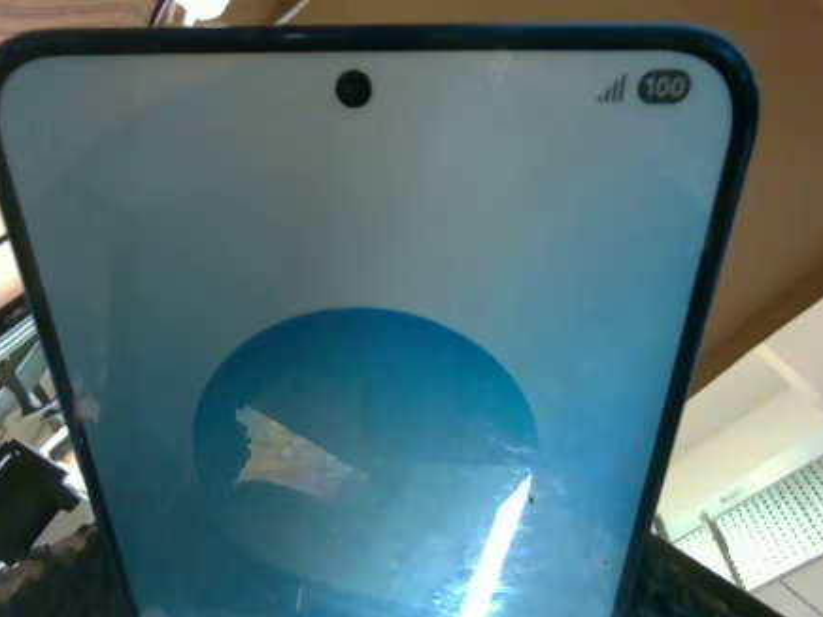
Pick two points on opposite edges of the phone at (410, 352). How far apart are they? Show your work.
True size ≈ 7.8 cm
Endpoints: (48, 352), (695, 352)
Apparent size = 695 - 48 = 647 px
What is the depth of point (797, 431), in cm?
238.0
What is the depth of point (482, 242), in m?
0.068
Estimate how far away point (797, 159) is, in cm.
76.5
